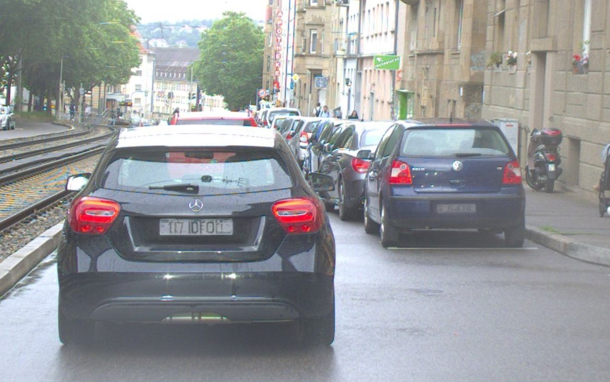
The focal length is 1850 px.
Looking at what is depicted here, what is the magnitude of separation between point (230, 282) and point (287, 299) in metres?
0.36

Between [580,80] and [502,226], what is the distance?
50.0ft

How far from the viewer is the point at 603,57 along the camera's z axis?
33.4 meters

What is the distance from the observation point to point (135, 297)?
1099cm

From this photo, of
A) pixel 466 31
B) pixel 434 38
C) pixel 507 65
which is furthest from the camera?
pixel 434 38

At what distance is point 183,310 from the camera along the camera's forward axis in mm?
11040

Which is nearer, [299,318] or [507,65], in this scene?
[299,318]

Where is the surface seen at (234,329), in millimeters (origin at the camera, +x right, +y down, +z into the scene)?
(-423, 834, 11195)

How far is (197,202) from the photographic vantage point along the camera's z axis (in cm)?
1106

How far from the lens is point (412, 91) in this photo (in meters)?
70.2

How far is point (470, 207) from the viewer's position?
20.4m

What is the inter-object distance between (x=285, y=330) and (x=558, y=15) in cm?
2759

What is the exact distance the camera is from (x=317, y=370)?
36.5ft

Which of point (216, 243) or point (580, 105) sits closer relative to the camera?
point (216, 243)

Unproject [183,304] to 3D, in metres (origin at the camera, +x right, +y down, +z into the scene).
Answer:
(-0.73, 0.67, 11.04)

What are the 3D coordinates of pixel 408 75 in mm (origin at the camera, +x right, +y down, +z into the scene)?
(4056, -4498, 72869)

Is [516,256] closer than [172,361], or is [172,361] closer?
[172,361]

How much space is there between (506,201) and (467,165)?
59 cm

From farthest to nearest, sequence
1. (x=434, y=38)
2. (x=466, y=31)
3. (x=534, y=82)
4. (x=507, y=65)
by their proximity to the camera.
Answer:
(x=434, y=38) → (x=466, y=31) → (x=507, y=65) → (x=534, y=82)

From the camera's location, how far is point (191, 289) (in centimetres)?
1095

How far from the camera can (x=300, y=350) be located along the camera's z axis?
1111cm

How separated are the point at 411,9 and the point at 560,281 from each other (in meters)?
56.2

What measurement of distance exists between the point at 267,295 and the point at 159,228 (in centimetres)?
77
